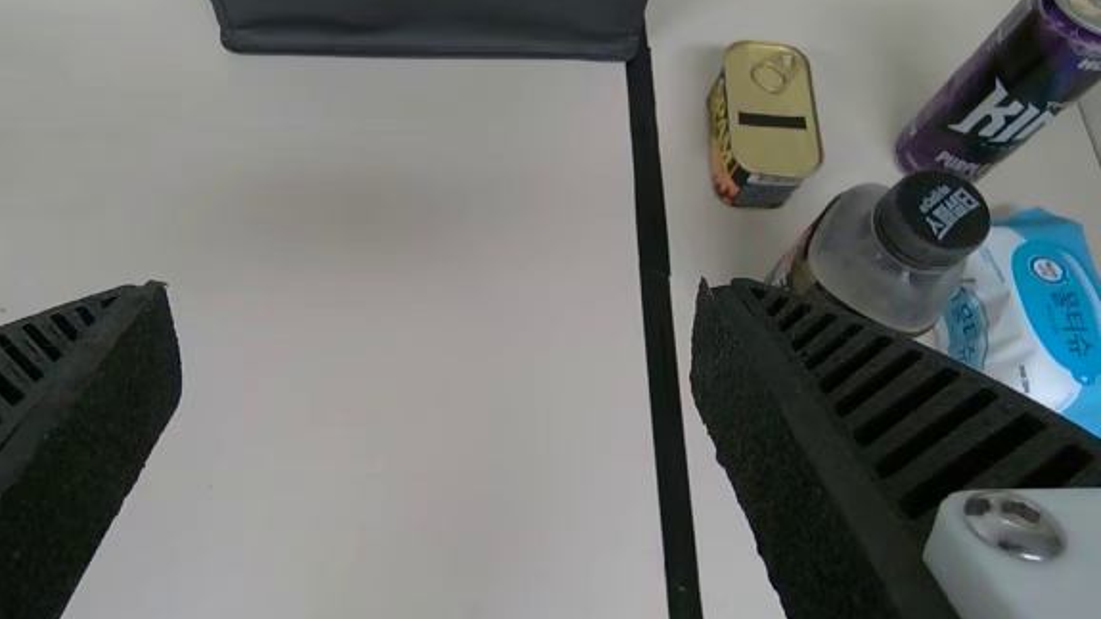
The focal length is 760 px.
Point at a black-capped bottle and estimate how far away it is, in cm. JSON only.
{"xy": [891, 257], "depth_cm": 31.8}
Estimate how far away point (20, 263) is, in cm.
47.2
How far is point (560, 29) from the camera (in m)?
0.525
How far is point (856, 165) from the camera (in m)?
0.511
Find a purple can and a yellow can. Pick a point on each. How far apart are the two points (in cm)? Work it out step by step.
Purple can: pixel (1006, 83), depth ≈ 41.6 cm
Yellow can: pixel (768, 112), depth ≈ 47.4 cm
Gap in the image plane ≈ 11.3 cm
Depth gap = 47.4 − 41.6 = 5.8 cm
Distance = √(gap in the image plane² + depth gap²) = √(11.3² + 5.8²) = 12.7 cm
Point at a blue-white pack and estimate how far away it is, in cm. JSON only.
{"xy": [1040, 317], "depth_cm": 41.3}
